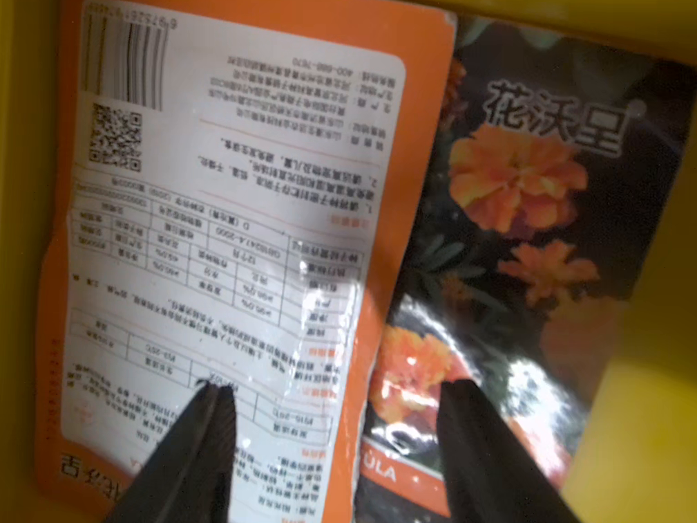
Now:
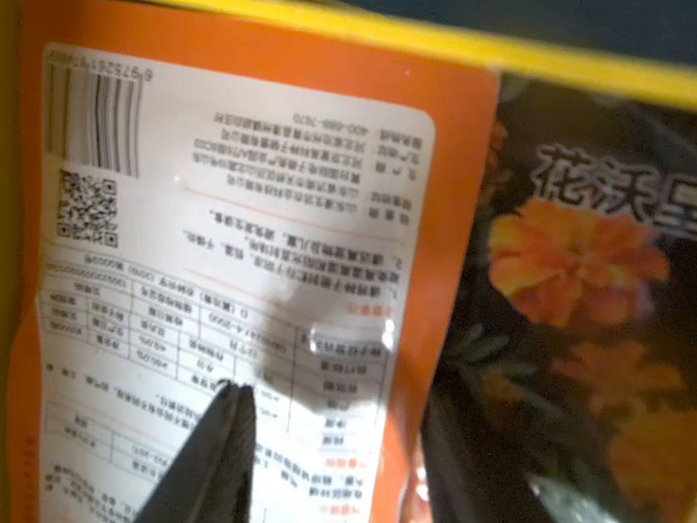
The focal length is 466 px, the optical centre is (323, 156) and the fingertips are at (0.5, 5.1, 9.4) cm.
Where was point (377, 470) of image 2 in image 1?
[351, 359]
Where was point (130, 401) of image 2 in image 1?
[145, 306]
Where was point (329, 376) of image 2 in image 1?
[314, 277]
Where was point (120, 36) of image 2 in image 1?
out of view
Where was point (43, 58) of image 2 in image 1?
[82, 8]
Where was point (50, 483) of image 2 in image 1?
[71, 380]
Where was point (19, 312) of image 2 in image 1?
[51, 228]
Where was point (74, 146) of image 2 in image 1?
[107, 83]
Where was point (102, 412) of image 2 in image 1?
[120, 316]
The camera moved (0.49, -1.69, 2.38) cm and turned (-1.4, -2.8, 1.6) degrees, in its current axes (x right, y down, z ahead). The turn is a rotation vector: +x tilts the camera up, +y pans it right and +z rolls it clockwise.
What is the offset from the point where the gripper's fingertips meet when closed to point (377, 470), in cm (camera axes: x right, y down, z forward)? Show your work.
Same point in image 1: (351, 359)
Lens distortion: small
With the camera's turn undone = (351, 359) rotated by (1.4, 2.8, -1.6) degrees = (379, 345)
Parallax in y = 345 − 470 = -125 px
Pixels from centre = 345 − 156 = 189 px
Depth = (focal length × move down − pixels from centre × move ahead) ÷ parallax = (466 × (-1.69) − 189 × 2.38) ÷ (-125) = (-787.54 − 449.82) ÷ (-125) = -1237.36 ÷ (-125) = 9.9 cm
Right of the camera ≈ 1.1 cm
Down from the camera ≈ 6.3 cm
Offset = (right, down, depth) − fingertips = (1.1, 6.3, 9.9) − (0.5, 5.1, 9.4) = (0.6, 1.2, 0.5) cm
Between the fingers? maybe
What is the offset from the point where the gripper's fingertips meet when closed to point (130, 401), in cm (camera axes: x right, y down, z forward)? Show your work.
Same point in image 1: (145, 306)
Lens distortion: small
With the camera's turn undone = (145, 306) rotated by (1.4, 2.8, -1.6) degrees = (176, 296)
Parallax in y = 296 − 401 = -105 px
Pixels from centre = 296 − 156 = 140 px
Depth = (focal length × move down − pixels from centre × move ahead) ÷ parallax = (466 × (-1.69) − 140 × 2.38) ÷ (-105) = (-787.54 − 333.2) ÷ (-105) = -1120.74 ÷ (-105) = 10.7 cm
Right of the camera ≈ -4.5 cm
Down from the camera ≈ 5.3 cm
Offset = (right, down, depth) − fingertips = (-4.5, 5.3, 10.7) − (0.5, 5.1, 9.4) = (-5.0, 0.2, 1.3) cm
Between the fingers? maybe
